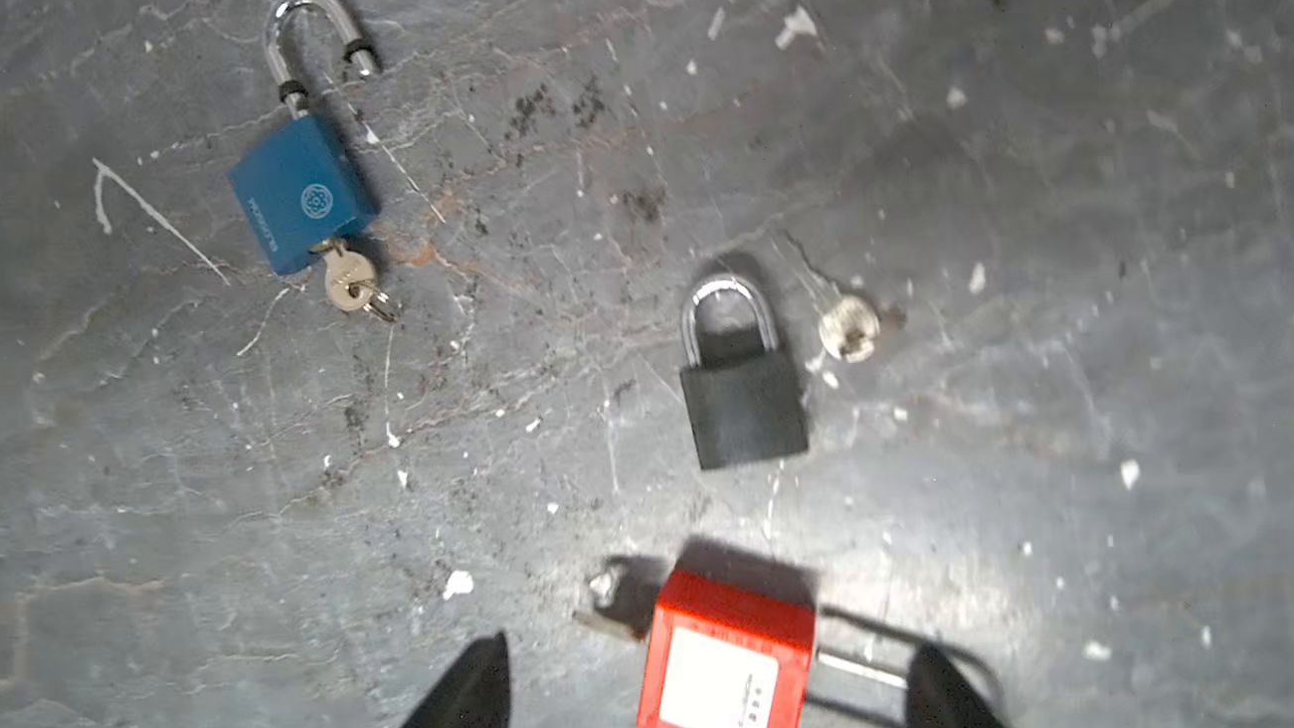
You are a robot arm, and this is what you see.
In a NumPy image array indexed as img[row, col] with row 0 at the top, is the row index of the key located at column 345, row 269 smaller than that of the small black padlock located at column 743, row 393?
yes
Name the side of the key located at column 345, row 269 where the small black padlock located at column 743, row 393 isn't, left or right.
left
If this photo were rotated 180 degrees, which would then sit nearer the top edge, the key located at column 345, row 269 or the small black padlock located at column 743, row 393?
the small black padlock
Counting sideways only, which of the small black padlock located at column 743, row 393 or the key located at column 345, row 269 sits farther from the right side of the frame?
the key
